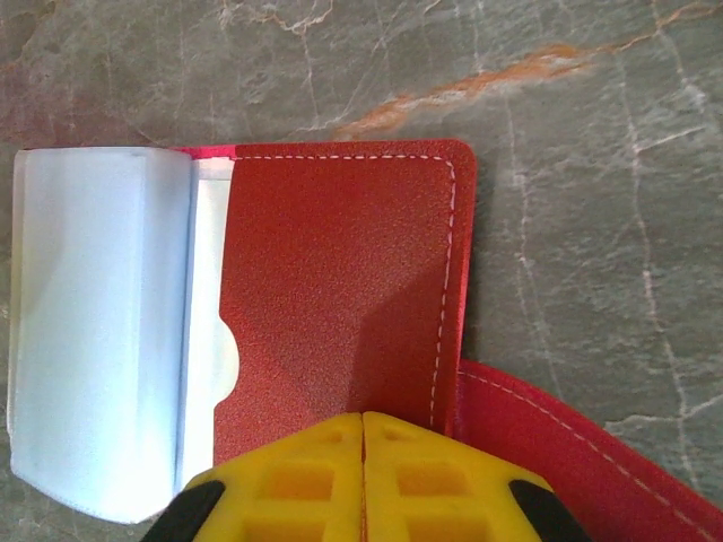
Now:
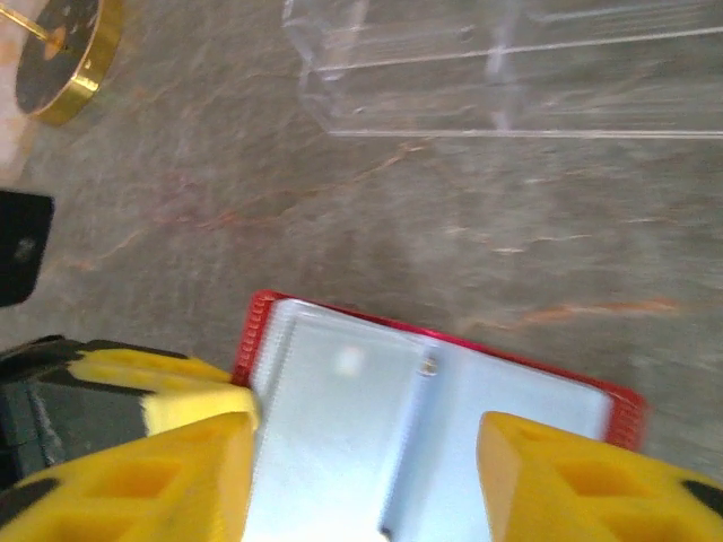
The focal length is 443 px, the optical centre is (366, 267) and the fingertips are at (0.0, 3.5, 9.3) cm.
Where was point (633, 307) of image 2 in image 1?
[502, 78]
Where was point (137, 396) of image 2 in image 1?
out of view
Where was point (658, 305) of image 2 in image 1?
[547, 62]
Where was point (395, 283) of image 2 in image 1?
[160, 125]
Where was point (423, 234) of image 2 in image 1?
[186, 32]
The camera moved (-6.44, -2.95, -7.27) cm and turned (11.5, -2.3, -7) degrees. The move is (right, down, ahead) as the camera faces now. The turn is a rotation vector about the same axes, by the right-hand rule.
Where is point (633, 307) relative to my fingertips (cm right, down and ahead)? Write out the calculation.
Match in image 1: (502, 78)
Lens distortion: small
Without the rotation = (502, 78) rotated by (-11.5, 2.3, 7) degrees = (529, 192)
Disparity in y = 192 - 307 = -115 px
Pixels from centre = 192 - 267 = -75 px
Depth = (focal length * move down - pixels from centre * move ahead) / disparity = (443 * (-2.95) - (-75) * (-7.27)) / (-115) = (-1306.85 - 545.25) / (-115) = -1852.1 / (-115) = 16.1 cm
Right of the camera = (x - centre x) * depth / focal length = (633 - 366) * 16.1 / 443 = 9.7 cm
Down from the camera = (y - centre y) * depth / focal length = (307 - 267) * 16.1 / 443 = 1.5 cm
From the fingertips = (right, down, depth) - fingertips = (9.7, 1.5, 16.1) - (0.0, 3.5, 9.3) = (9.7, -2.0, 6.8) cm
Would the fingertips close on that exact spot? no
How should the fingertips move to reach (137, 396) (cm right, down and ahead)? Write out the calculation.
Match in image 1: out of view, so can't triangulate
Estimated depth: about 13.7 cm
Right of the camera: about -7.2 cm
Down from the camera: about 4.1 cm
From the fingertips = (right, down, depth) - fingertips = (-7.2, 4.1, 13.7) - (0.0, 3.5, 9.3) = (-7.2, 0.6, 4.4) cm
Would the fingertips close on that exact spot? no
